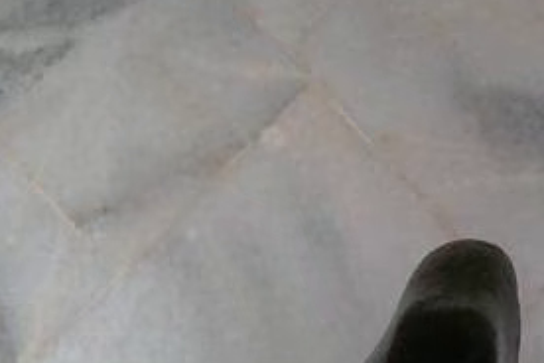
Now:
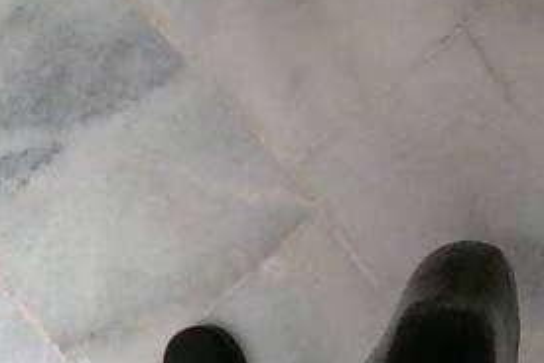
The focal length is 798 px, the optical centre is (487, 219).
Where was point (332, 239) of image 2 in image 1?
[328, 106]
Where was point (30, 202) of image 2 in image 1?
[45, 94]
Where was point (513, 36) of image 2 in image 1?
out of view
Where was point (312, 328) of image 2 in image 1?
[312, 187]
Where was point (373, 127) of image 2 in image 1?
[363, 3]
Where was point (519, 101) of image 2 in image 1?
out of view
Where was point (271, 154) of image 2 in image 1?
[268, 34]
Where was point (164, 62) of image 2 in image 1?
out of view
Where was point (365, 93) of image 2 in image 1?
out of view
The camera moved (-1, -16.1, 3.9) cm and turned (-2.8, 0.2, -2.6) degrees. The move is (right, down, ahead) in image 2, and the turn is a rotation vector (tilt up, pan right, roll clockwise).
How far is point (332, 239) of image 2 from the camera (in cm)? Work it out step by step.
In image 1: (328, 106)
Lens distortion: small
Corrected for the turn = (328, 106) rotated by (2.8, -0.2, 2.6) degrees = (330, 59)
Shift in y = 59 - 239 = -180 px
Pixels from centre = 59 - 219 = -160 px
Depth = (focal length * move down - pixels from centre * move ahead) / shift = (798 * (-16.1) - (-160) * 3.9) / (-180) = (-12847.8 - (-624)) / (-180) = -12223.8 / (-180) = 67.9 cm
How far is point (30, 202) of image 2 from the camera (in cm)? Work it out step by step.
In image 1: (45, 94)
Lens distortion: small
Corrected for the turn = (45, 94) rotated by (2.8, -0.2, 2.6) degrees = (44, 33)
Shift in y = 33 - 202 = -169 px
Pixels from centre = 33 - 219 = -186 px
Depth = (focal length * move down - pixels from centre * move ahead) / shift = (798 * (-16.1) - (-186) * 3.9) / (-169) = (-12847.8 - (-725.4)) / (-169) = -12122.4 / (-169) = 71.7 cm
